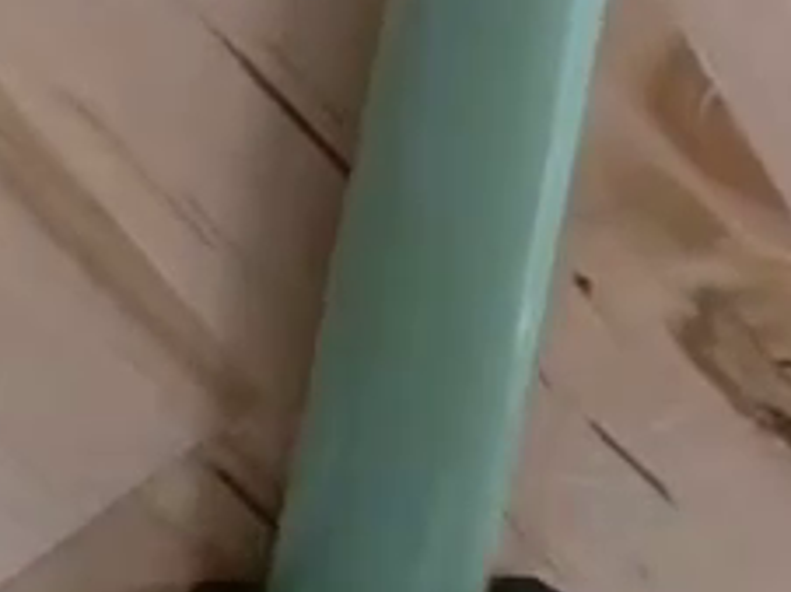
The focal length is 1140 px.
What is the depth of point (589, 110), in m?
0.069
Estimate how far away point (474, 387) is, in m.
0.073
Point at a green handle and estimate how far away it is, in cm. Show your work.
Pixel: (442, 271)
Edges: (333, 259), (542, 300)
Size in the image = sqrt((542 - 333)^2 + (300 - 259)^2) = 213 px
True size ≈ 1.3 cm
Distance = focal length * true size / size in the image = 1140 * 1.3 / 213 = 7.0 cm
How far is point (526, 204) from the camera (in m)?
0.068
